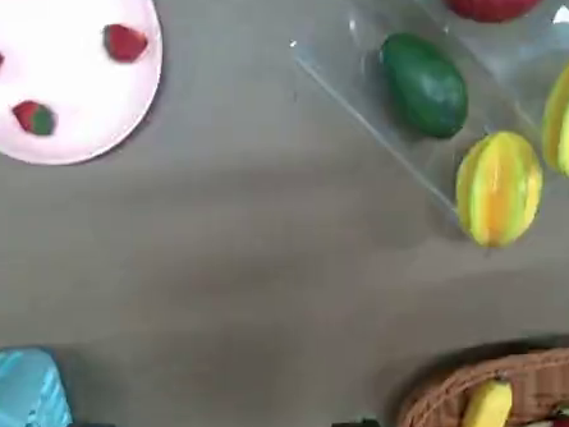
Could the gripper sweep through the whole left half of the photo and hit the green avocado?
a) yes b) no

b

If you counted objects on each side of the photo's vertical midline, which side's count, left or right, would leave out the green avocado?
a) left b) right

a

